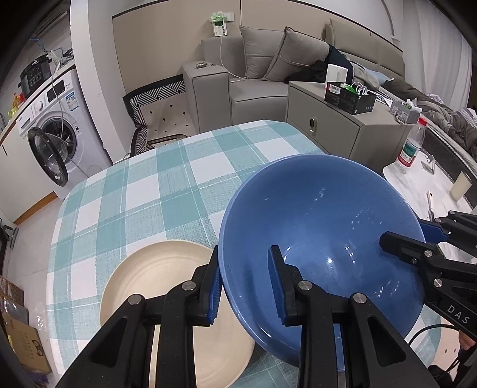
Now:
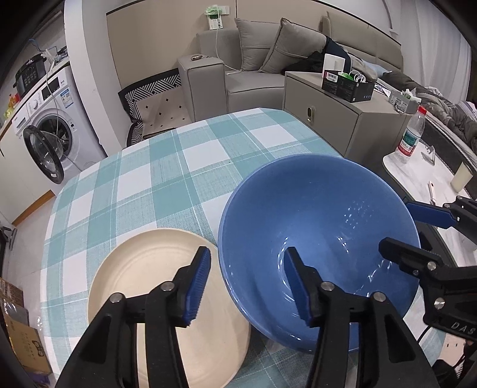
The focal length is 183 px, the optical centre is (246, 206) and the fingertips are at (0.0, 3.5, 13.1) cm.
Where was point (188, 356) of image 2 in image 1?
[198, 356]
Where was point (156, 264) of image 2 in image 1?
[168, 273]
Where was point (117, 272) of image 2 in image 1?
[128, 280]
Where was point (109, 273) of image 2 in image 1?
[121, 280]
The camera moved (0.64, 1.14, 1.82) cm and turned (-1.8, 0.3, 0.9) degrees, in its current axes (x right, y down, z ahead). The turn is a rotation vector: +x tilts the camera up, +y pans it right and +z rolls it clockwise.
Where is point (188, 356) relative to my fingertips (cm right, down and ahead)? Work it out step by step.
In image 1: (198, 356)
Lens distortion: too large to triangulate
Estimated depth ≈ 14.0 cm
Right of the camera ≈ -6.2 cm
Down from the camera ≈ 16.1 cm
Offset = (right, down, depth) - fingertips = (-6.2, 16.1, 14.0) - (0.0, 3.5, 13.1) = (-6.2, 12.6, 0.9) cm
Between the fingers? no
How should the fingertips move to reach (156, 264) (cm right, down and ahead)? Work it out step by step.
In image 1: (168, 273)
Lens distortion: noticeable, but triangulation still works here
Without the rotation = (168, 273) rotated by (1.8, -0.3, -0.9) degrees = (169, 268)
Disparity in x = 169 - 156 = 13 px
Pixels from centre = 169 - 246 = -77 px
Depth = (focal length · move right - pixels from centre · move ahead) / disparity = (183 · 0.64 - (-77) · 1.82) / 13 = (117.12 - (-140.14)) / 13 = 257.26 / 13 = 19.8 cm
Right of the camera ≈ -11.0 cm
Down from the camera ≈ 7.1 cm
Offset = (right, down, depth) - fingertips = (-11.0, 7.1, 19.8) - (0.0, 3.5, 13.1) = (-11.0, 3.6, 6.7) cm
Between the fingers? no
